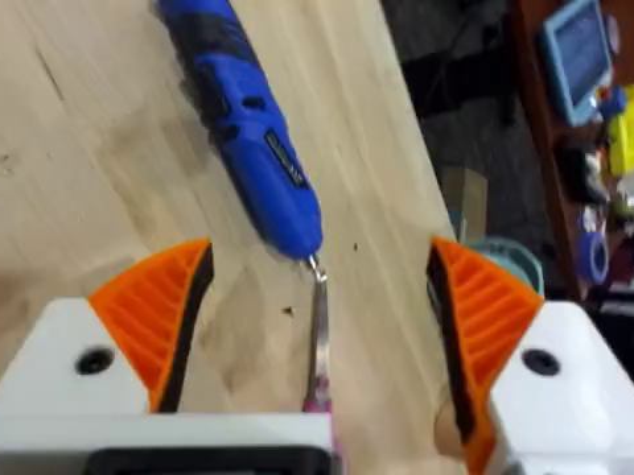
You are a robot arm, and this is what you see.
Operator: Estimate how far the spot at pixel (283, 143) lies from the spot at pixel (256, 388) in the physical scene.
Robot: 135 mm or so.
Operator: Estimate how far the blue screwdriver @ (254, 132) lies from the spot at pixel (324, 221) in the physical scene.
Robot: 74 mm or so.
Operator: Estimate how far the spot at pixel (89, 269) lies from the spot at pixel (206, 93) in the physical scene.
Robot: 78 mm or so.
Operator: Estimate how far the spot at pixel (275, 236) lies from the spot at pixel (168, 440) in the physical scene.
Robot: 127 mm or so.
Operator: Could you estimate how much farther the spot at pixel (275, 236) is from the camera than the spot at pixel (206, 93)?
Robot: About 37 mm further away.
